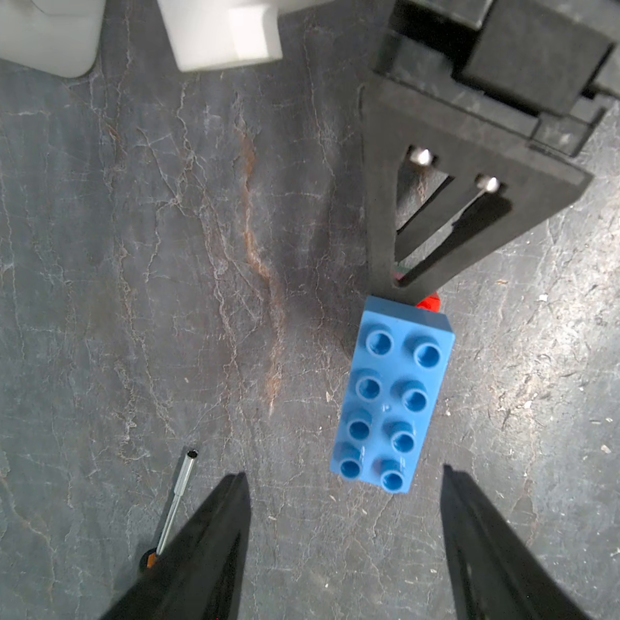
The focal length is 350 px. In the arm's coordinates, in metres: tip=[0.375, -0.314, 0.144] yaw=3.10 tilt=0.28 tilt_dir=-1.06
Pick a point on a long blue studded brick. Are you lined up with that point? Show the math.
Long blue studded brick: pixel (404, 343)
Where the gripper would land: (353, 424)
Offset right in the image ≈ 0.018 m
Offset up in the image ≈ 0.029 m
Image right, in the arm's axes = (cos(yaw), sin(yaw)) = (cos(3.10), sin(3.10)) = (-0.999, 0.042)
Image up, in the arm's axes = (-sin(yaw), cos(yaw)) = (-0.042, -0.999)
Move = offset right × image right + offset up × image up = 0.018 × (-0.999, 0.042) + 0.029 × (-0.042, -0.999) = (-0.019, -0.028) m
New position = tip + move = (0.375, -0.314) + (-0.019, -0.028) = (0.356, -0.342) m
Length of the move = √((-0.019)² + (-0.028)²) = 0.034 m
Lined up (within 0.02 m)? 0.034 ≥ 0.02, so no
